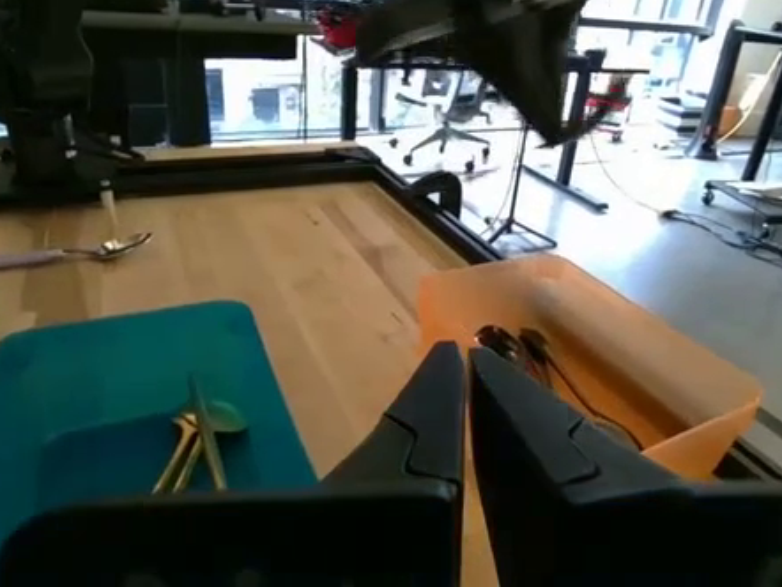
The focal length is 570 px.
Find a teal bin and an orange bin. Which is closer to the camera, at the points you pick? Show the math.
Teal bin: at (84, 395), depth ≈ 31.3 cm
Orange bin: at (646, 375), depth ≈ 37.8 cm
Comparison: 31.3 < 37.8
Answer: teal bin
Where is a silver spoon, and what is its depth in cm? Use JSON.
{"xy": [112, 250], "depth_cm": 51.0}
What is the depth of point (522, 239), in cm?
276.8
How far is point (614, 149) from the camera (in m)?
4.42
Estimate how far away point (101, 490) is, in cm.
28.8
